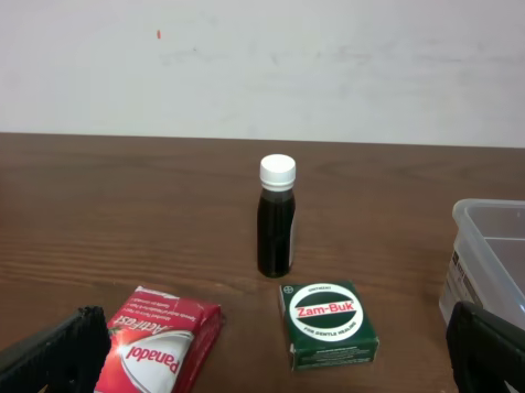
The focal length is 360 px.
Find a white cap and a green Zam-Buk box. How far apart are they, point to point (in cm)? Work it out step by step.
White cap: at (278, 165), depth ≈ 29.1 cm
Green Zam-Buk box: at (331, 334), depth ≈ 26.0 cm
Difference in the image plane ≈ 13.1 cm
Depth difference = 29.1 - 26.0 = 3.1 cm
Straight-line distance = sqrt(difference in the image plane^2 + depth difference^2) = sqrt(13.1^2 + 3.1^2) = 13.5 cm
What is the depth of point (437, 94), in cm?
55.9
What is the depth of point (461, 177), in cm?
51.6
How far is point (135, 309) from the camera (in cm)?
26.4
